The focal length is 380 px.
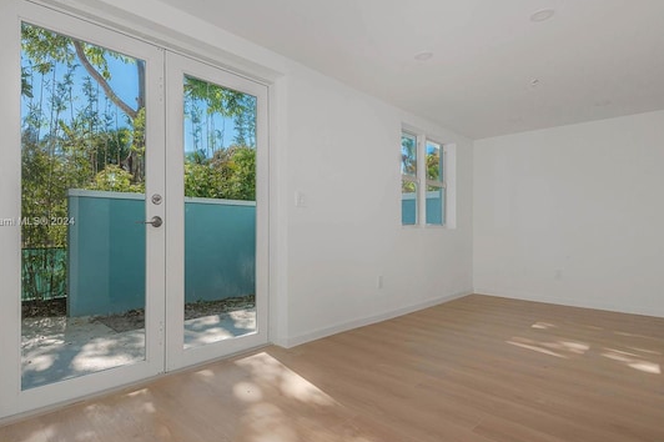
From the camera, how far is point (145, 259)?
2.48m

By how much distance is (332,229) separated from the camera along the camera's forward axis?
368 centimetres

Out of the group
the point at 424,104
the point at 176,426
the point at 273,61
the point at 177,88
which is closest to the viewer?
the point at 176,426

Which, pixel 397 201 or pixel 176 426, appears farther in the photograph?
pixel 397 201

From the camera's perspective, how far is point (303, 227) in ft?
11.1

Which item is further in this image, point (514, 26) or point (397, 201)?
point (397, 201)

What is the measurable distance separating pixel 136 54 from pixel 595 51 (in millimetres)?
3496

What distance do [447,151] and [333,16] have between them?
365 centimetres

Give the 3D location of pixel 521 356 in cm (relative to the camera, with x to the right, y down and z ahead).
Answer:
(152, 109, 314)

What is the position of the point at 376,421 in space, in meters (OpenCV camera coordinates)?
(0.23, 1.06, 2.02)

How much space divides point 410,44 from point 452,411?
261 centimetres

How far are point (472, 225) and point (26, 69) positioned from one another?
581 centimetres

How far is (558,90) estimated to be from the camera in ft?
13.2

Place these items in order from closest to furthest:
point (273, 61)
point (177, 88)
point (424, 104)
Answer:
point (177, 88), point (273, 61), point (424, 104)

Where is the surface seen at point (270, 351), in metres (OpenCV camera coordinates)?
(-0.51, 1.07, 3.11)

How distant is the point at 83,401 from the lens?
2139 millimetres

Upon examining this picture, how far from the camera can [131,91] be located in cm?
246

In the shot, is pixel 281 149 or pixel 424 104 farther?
pixel 424 104

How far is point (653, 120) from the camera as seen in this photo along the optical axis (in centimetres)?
477

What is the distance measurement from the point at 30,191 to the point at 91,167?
0.35 meters

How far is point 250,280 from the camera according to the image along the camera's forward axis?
3178 millimetres

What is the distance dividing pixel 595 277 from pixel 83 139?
230 inches

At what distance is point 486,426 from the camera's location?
2.01 meters
